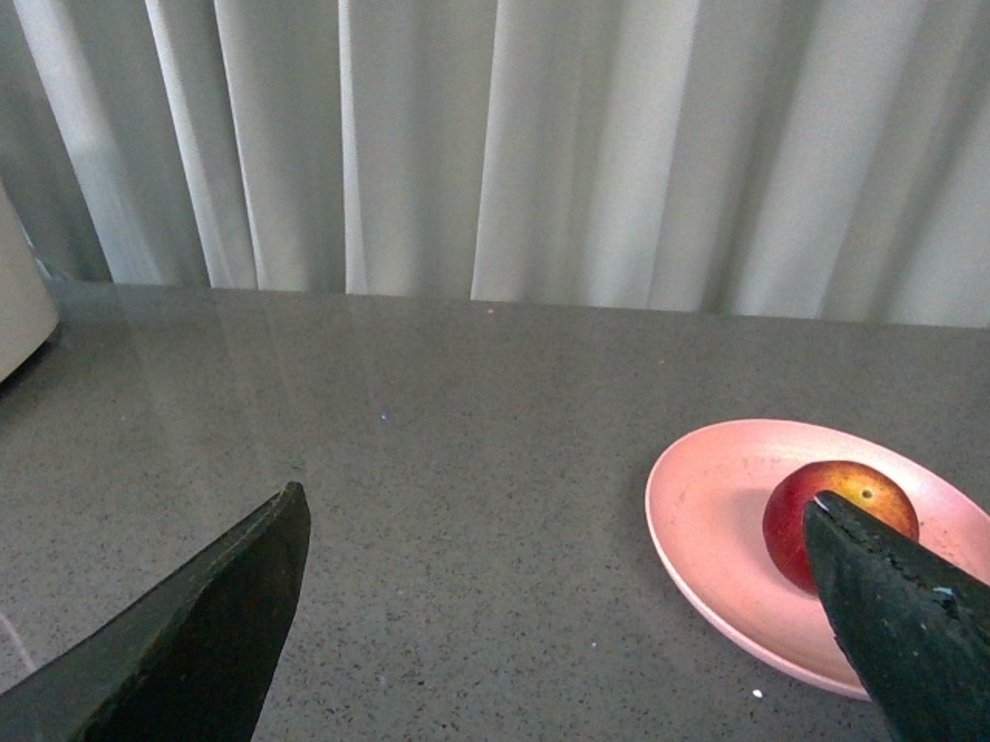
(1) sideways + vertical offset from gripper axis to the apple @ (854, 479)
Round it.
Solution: Aligning the claw with the apple @ (854, 479) in the gripper frame takes 20 centimetres to the right and 16 centimetres down.
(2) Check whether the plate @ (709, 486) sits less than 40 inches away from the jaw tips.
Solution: yes
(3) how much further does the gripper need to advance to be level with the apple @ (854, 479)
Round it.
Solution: The apple @ (854, 479): 20 centimetres.
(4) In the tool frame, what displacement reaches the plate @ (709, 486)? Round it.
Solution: It's 15 centimetres to the right, 23 centimetres down and 28 centimetres forward in the gripper's frame.
